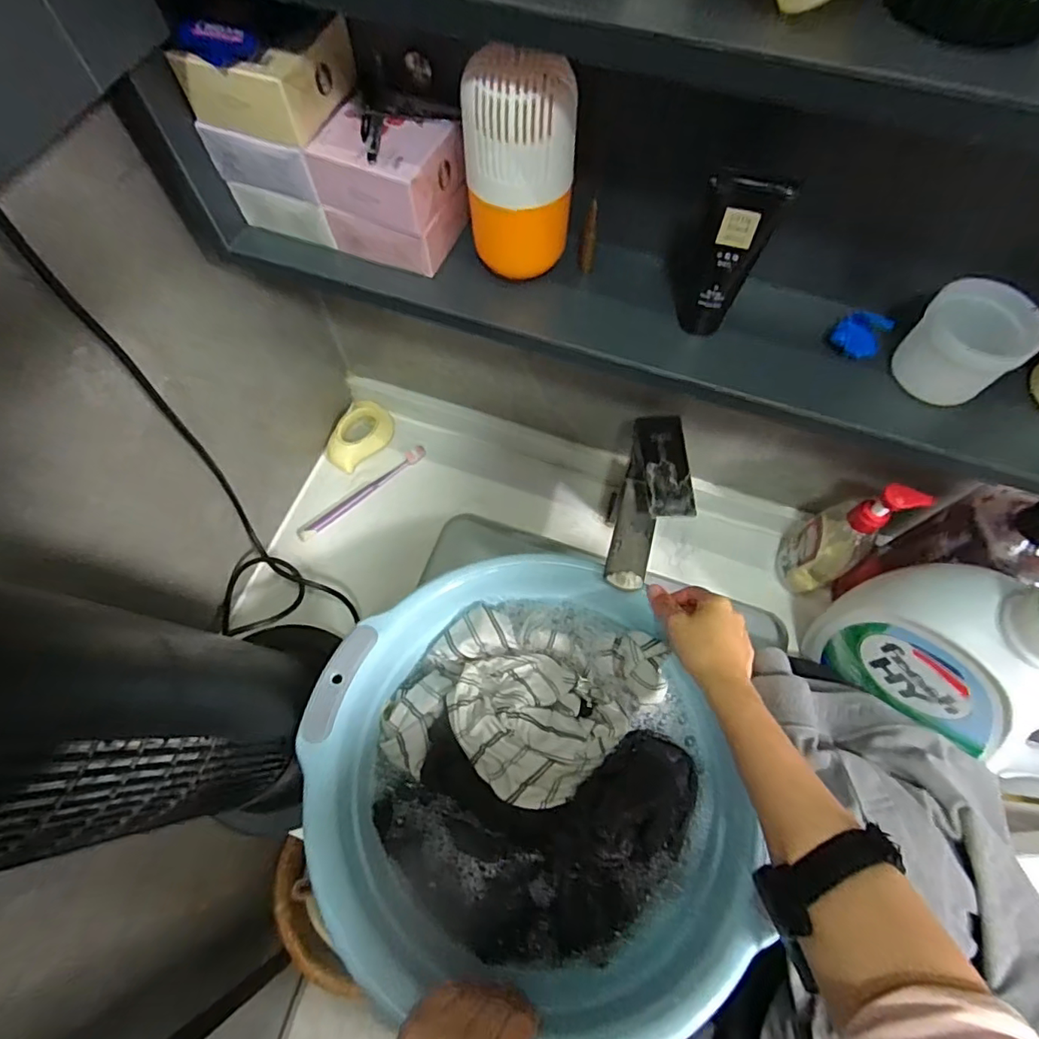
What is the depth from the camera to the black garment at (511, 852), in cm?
48.4
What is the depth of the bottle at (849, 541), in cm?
56.1
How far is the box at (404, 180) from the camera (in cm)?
37.3
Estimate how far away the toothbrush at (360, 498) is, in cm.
70.7
